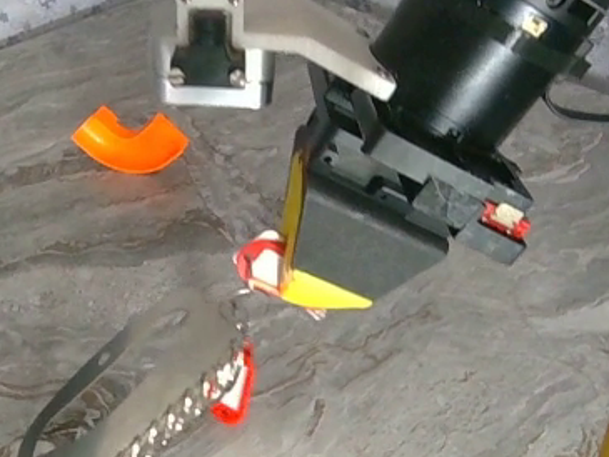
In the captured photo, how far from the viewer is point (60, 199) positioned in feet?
1.552

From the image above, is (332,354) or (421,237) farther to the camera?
(332,354)

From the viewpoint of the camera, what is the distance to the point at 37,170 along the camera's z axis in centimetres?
49.6

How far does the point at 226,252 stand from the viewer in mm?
441

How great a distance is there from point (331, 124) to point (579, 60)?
81 mm

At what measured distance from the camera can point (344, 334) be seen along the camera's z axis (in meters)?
0.395

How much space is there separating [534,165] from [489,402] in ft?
0.803

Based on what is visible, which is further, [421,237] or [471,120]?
[421,237]

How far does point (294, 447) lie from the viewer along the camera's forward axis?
33.6cm

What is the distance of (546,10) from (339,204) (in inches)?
3.37

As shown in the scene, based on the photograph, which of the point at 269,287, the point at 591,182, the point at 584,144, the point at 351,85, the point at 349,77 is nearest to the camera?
the point at 349,77

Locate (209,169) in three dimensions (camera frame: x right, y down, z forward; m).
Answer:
(-0.075, -0.047, 0.512)

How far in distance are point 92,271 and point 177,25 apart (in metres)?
0.265

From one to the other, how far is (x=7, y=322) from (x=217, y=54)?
266 mm

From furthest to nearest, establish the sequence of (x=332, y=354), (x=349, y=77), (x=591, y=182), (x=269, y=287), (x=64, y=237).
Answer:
(x=591, y=182)
(x=64, y=237)
(x=332, y=354)
(x=269, y=287)
(x=349, y=77)

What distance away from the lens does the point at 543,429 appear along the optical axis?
35.5 cm

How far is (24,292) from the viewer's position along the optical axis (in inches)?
15.81

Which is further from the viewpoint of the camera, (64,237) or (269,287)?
(64,237)

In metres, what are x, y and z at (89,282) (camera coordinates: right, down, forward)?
(-0.138, 0.035, 0.412)

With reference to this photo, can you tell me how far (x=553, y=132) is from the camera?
583 millimetres

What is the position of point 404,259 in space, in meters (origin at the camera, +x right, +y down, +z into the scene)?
(0.035, 0.011, 0.239)

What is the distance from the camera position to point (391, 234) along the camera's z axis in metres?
0.231
